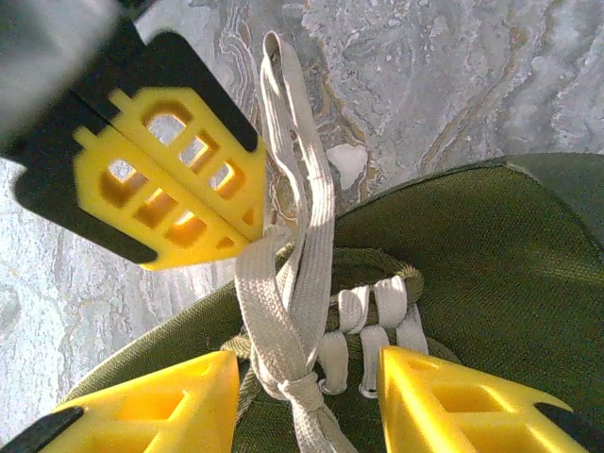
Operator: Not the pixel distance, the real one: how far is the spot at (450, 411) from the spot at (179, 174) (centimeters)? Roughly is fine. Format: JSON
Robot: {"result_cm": 8}
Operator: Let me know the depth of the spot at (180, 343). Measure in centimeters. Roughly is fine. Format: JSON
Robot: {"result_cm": 14}
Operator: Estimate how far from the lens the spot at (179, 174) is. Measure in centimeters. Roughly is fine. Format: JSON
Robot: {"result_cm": 10}
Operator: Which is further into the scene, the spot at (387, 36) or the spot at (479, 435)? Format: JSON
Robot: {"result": "spot at (387, 36)"}
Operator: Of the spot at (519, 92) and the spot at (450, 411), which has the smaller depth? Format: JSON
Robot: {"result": "spot at (450, 411)"}
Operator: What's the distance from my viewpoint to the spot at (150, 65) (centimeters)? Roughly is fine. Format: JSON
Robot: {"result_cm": 8}
